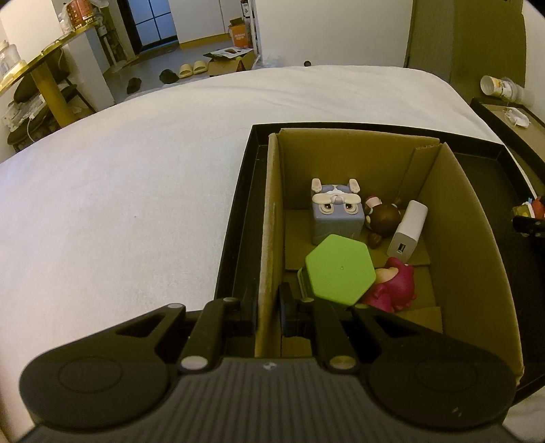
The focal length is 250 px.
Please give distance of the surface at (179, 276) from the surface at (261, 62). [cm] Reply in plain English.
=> I'd say 132.8 cm.
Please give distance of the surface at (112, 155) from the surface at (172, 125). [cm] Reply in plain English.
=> I'd say 11.8 cm.
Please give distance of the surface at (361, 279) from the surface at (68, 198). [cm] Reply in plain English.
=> I'd say 44.2 cm.
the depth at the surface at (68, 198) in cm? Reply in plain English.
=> 33.0 cm from the camera.
